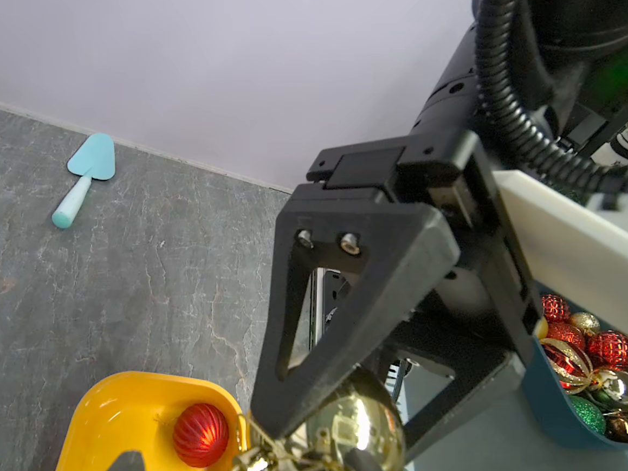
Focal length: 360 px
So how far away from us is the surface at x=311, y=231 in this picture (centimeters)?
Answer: about 12.6 cm
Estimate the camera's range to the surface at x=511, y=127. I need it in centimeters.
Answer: about 13.1 cm
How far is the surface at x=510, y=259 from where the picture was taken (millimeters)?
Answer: about 130 mm
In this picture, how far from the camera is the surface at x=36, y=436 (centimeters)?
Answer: about 31.1 cm
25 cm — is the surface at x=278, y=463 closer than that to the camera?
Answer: yep
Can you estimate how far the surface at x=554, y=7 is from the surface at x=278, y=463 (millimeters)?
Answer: about 147 mm
